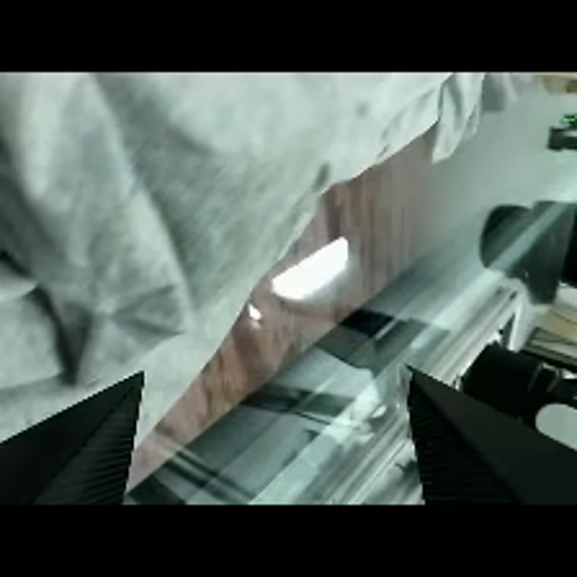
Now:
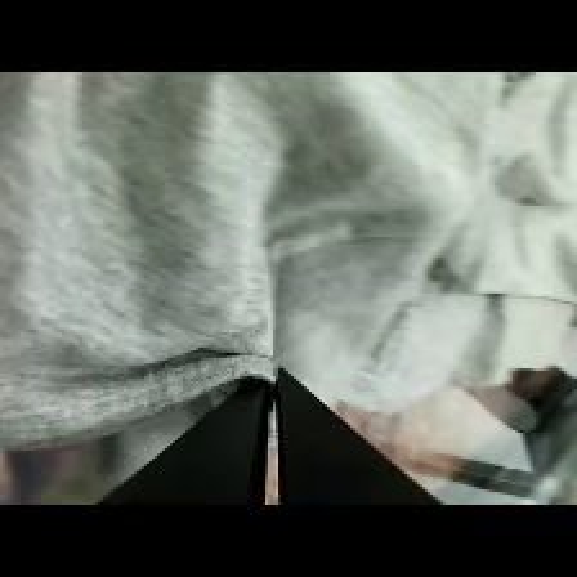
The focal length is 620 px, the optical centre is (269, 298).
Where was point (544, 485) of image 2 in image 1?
[359, 395]
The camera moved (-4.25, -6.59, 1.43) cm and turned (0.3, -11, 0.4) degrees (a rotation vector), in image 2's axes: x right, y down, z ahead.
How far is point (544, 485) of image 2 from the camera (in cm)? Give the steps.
In image 1: (359, 395)
Lens distortion: small
Corrected for the turn = (359, 395) rotated by (-0.3, 11, -0.4) degrees = (487, 402)
Shift in y = 402 − 485 = -83 px
Pixels from centre = 402 − 298 = 104 px
Depth = (focal length × move down − pixels from centre × move ahead) / shift = (620 × (-6.59) − 104 × 1.43) / (-83) = (-4085.8 − 148.72) / (-83) = -4234.52 / (-83) = 51.0 cm
